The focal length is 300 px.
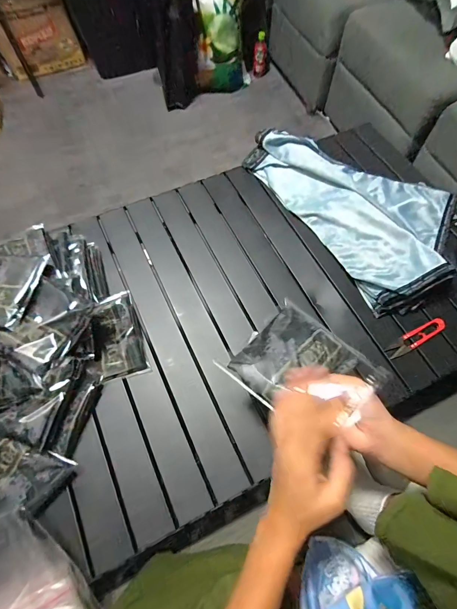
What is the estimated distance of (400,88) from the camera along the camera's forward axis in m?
1.098

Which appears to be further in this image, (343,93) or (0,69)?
(0,69)

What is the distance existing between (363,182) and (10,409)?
0.784 meters

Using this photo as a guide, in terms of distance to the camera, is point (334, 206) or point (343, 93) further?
point (343, 93)

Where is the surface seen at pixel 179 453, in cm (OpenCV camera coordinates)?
(-7.2, 22.7, 43.2)

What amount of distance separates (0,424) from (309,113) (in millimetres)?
1656

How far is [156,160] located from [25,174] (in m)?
0.605

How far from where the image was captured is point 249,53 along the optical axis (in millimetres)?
1599

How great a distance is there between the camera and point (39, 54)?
158.8 cm

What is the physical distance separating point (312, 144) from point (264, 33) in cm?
123.4

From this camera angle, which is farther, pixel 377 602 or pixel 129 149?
pixel 129 149

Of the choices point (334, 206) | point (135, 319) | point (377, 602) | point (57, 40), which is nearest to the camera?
point (377, 602)

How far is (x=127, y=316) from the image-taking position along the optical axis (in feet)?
1.663

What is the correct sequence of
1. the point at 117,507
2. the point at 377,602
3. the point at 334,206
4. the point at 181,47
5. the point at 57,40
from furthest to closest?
the point at 57,40, the point at 181,47, the point at 334,206, the point at 117,507, the point at 377,602

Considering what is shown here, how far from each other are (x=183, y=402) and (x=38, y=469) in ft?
0.711

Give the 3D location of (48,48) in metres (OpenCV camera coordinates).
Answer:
(-0.859, -1.224, 1.591)

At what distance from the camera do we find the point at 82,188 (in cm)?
136.5

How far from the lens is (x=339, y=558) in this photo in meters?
0.381

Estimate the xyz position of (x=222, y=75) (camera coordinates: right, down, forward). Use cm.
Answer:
(-2.2, -109.7, 153.1)

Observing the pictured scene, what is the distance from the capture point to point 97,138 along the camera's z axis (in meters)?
1.548

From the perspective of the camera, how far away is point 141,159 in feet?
4.646

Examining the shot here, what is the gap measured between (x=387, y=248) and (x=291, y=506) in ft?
1.589

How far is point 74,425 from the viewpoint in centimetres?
44.0
